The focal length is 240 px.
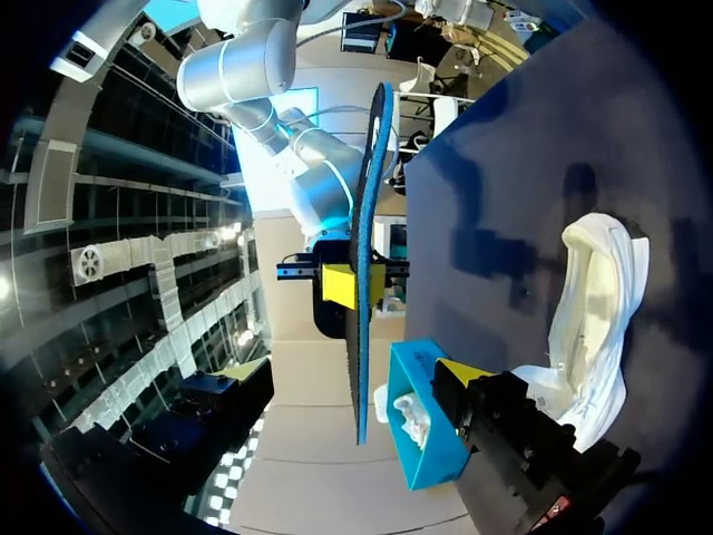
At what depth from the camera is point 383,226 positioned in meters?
1.73

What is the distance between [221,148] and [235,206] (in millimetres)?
2008

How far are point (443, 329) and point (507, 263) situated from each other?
326 mm

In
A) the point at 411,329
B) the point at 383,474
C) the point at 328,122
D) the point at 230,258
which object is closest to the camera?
the point at 411,329

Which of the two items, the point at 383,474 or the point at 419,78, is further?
the point at 383,474

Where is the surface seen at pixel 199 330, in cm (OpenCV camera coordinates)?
(-400.9, 148.9, 505.3)

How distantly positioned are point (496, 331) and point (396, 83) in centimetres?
247.0

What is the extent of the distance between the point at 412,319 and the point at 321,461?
168.4 cm

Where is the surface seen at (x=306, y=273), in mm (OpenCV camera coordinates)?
(-47, 0, 230)

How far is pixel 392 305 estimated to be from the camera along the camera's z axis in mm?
1962

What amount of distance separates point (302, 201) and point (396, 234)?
1.48 metres

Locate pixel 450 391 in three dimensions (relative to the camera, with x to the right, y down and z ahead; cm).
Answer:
(4.1, 5.1, 8.6)

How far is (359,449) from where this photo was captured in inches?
68.06

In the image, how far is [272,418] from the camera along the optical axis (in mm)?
2046

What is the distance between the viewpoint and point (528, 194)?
28.9 cm

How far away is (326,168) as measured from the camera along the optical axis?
363mm

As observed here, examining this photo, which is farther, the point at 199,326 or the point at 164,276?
the point at 199,326

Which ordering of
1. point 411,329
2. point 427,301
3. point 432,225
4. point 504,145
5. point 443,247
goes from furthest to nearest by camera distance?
point 411,329, point 427,301, point 432,225, point 443,247, point 504,145

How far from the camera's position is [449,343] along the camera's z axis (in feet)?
1.96

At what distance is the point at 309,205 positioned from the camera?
1.186 ft

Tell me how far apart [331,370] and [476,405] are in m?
2.69

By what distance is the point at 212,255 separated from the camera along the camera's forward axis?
600.2cm

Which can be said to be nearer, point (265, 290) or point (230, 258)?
point (265, 290)
